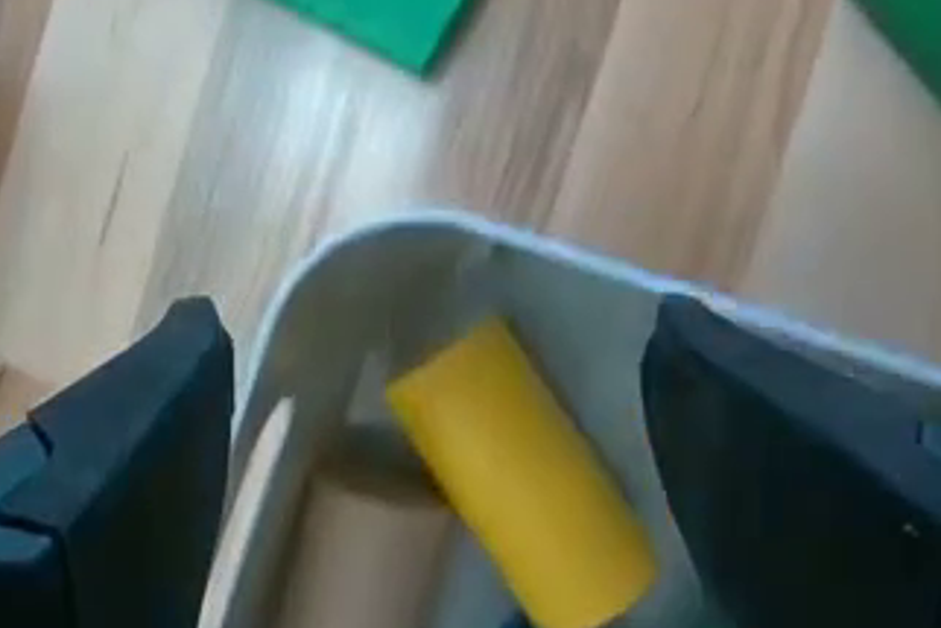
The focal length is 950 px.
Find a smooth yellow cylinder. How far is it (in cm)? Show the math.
Position in the image: (509, 457)
Edge pixels: (440, 354), (615, 616)
Span in the image = sqrt((615 - 440)**2 + (616 - 354)**2) = 315 px
True span ~ 6.0 cm
Distance = focal length * true span / span in the image = 950 * 6.0 / 315 = 18.1 cm
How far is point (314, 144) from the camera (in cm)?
22.2
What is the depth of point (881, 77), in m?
0.201
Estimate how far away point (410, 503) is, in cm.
19.1
